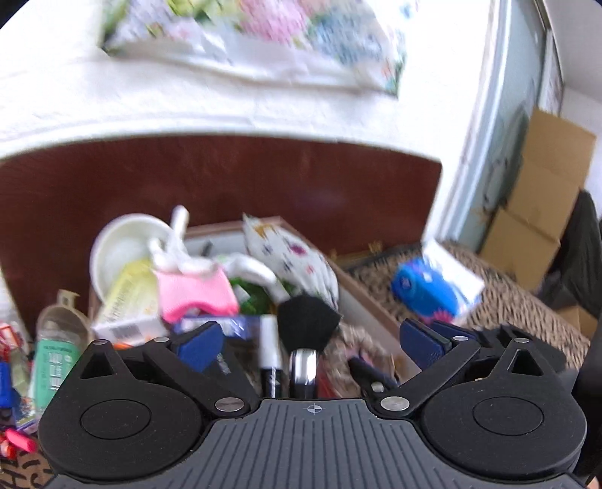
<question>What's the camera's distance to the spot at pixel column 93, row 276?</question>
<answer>~21 cm</answer>
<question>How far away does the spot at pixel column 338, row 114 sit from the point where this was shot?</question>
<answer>~42 cm</answer>
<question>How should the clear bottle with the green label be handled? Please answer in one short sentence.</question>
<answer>Grasp it gently around its body and keep it upright to avoid spilling any contents.</answer>
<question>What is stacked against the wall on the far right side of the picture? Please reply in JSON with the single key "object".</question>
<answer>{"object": "cardboard boxes"}</answer>
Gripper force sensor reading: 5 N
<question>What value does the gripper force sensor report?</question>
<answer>5 N</answer>
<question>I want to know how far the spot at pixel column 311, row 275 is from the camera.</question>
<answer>~28 cm</answer>
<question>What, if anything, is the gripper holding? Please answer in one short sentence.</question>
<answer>The gripper does not appear to be holding anything.</answer>
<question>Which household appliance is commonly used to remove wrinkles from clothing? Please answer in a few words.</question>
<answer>A clothes iron</answer>
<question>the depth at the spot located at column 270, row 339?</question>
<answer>~20 cm</answer>
